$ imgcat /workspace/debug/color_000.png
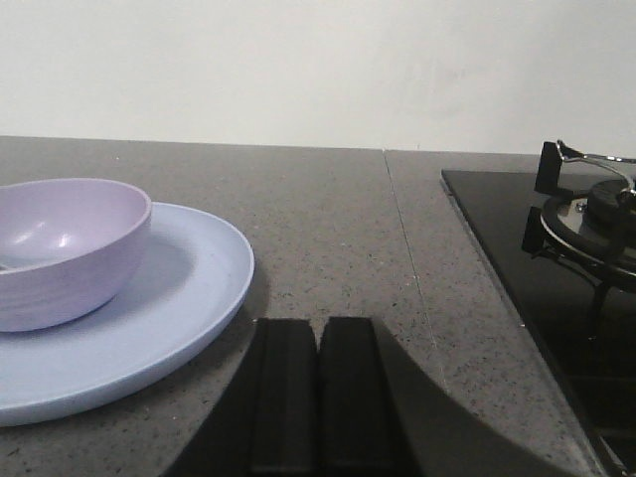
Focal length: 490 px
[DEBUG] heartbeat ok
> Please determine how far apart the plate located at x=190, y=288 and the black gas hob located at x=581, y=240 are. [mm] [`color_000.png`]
Around 298 millimeters.
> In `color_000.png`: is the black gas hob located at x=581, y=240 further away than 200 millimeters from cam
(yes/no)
Yes.
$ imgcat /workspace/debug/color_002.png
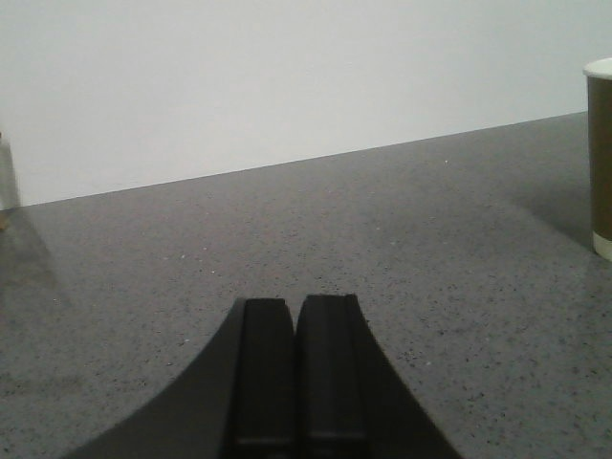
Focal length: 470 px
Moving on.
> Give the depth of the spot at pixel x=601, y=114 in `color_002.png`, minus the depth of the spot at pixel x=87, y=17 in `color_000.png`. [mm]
-319 millimeters.
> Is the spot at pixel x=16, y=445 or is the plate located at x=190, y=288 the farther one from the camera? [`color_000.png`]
The plate located at x=190, y=288.
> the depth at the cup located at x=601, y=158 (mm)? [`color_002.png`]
Around 316 millimeters.
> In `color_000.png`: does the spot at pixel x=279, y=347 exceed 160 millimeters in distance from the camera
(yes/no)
No.
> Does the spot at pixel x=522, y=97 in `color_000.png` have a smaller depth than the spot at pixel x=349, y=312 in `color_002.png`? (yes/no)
No.
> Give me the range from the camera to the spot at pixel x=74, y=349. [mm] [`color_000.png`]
Around 268 millimeters.
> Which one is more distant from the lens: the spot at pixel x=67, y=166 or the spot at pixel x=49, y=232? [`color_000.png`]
The spot at pixel x=67, y=166.
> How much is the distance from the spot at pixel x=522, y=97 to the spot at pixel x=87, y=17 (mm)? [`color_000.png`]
Around 562 millimeters.
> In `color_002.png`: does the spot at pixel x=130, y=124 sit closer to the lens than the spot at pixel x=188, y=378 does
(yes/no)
No.
